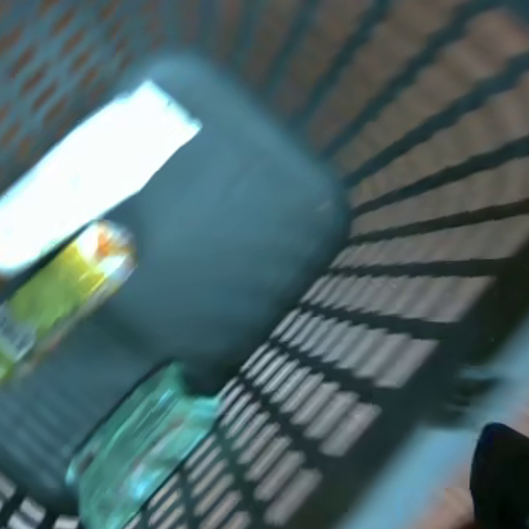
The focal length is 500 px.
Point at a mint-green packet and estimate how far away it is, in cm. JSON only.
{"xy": [137, 447], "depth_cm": 34.8}
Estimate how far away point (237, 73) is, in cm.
40.2
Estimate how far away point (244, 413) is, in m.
0.32
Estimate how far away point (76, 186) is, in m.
0.37
